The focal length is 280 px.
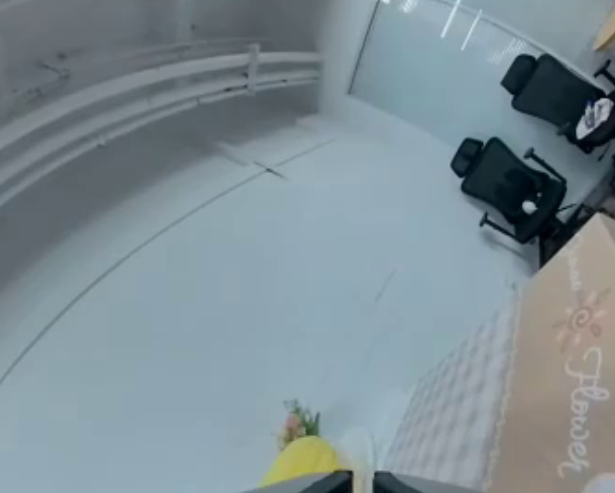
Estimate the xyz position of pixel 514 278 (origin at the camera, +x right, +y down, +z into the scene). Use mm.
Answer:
(1406, 149, 1602)

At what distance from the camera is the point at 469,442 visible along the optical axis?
339 millimetres

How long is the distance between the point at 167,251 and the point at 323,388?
3.299 feet

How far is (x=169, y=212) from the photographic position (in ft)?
5.304

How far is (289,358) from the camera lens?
1.040 m

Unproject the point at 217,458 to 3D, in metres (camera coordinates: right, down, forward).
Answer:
(-0.333, 0.662, 0.747)

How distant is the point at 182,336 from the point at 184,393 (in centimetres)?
23.8

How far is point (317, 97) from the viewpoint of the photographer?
2.937 m

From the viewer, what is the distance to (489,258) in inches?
67.24

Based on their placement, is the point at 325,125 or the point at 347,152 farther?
the point at 325,125

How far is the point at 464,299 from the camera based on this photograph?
1384 mm

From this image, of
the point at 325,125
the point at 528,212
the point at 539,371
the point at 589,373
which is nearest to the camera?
the point at 589,373

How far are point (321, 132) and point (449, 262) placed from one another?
1736mm

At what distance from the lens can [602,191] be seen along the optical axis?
1.486 metres

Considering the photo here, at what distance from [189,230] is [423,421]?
1.414 m

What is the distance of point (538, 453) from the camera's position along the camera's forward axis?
0.621 feet

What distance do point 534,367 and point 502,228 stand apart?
189.7 centimetres

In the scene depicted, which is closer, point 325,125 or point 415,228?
point 415,228

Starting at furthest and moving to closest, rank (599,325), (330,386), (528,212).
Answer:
(528,212)
(330,386)
(599,325)

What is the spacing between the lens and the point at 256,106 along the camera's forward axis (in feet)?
9.790

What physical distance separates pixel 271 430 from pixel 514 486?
2.712 ft

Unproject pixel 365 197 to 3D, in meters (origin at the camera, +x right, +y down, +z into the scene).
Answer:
(0.390, -0.347, 1.955)

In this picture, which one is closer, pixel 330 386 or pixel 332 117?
pixel 330 386
